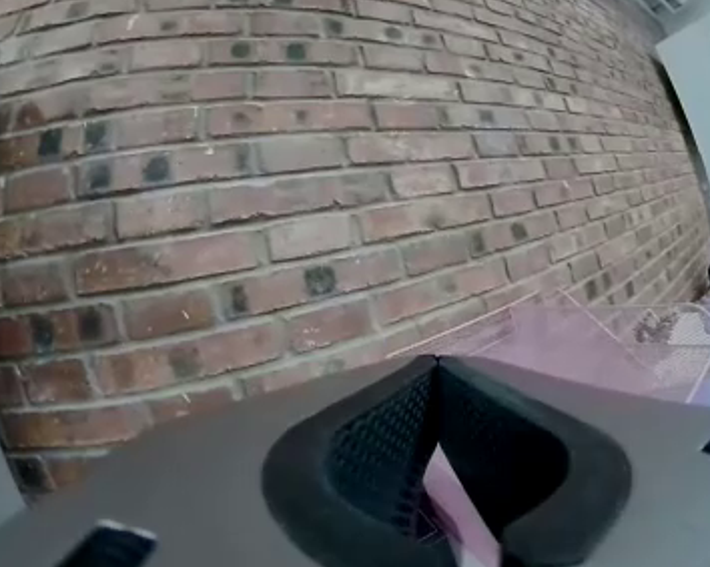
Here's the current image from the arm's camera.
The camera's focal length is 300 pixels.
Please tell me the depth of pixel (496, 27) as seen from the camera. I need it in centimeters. 49.4 cm
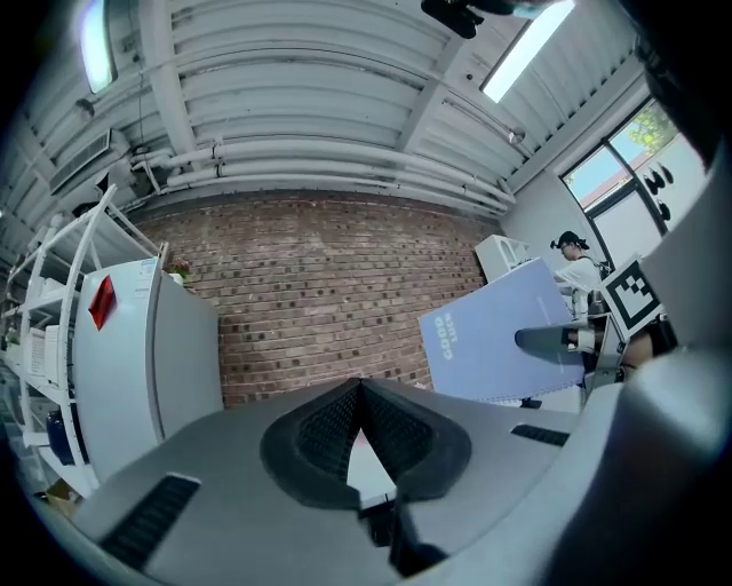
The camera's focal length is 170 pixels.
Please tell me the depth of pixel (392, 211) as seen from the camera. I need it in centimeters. 152.4 cm
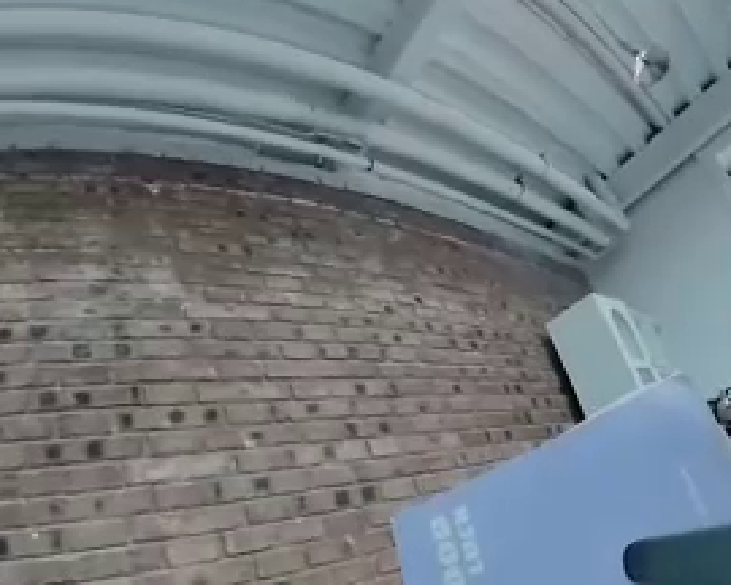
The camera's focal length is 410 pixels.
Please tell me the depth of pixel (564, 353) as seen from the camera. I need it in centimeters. 176.6 cm
